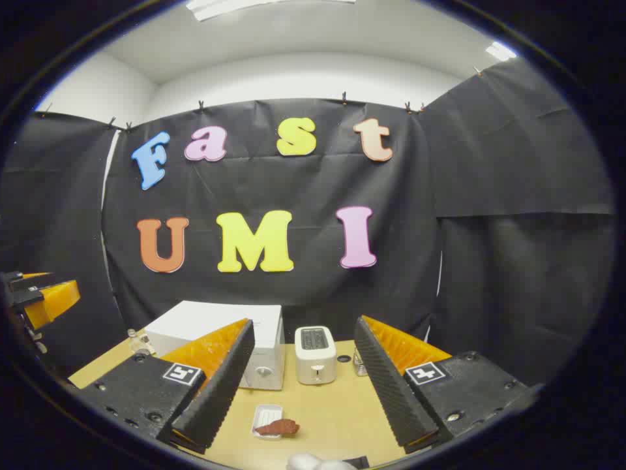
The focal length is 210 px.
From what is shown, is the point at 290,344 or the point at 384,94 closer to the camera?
the point at 290,344

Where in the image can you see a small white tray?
(267,418)

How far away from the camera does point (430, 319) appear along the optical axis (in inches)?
36.01

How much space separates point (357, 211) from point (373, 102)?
788mm

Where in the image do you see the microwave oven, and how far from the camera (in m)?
[269, 346], 0.445 m

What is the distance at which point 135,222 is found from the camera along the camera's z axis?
817 millimetres

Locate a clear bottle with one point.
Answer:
[137,341]

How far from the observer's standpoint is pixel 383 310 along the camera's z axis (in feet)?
3.002

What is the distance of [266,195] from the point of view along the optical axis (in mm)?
924

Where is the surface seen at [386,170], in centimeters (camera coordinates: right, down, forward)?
(36.0, -35.7, 92.4)

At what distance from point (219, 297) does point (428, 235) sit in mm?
1063

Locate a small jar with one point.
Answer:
(360,369)

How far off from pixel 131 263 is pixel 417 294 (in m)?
1.526

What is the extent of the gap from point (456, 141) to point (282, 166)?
0.836 meters

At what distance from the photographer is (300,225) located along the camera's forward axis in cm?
93.1

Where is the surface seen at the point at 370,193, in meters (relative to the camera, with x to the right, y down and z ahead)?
(0.267, -0.218, 0.926)

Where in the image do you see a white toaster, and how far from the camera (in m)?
(314, 355), 0.512 m

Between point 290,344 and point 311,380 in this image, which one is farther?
point 290,344

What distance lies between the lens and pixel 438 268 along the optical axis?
2.969 feet

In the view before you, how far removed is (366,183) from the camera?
0.938m

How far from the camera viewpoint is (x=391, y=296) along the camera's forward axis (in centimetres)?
91.9
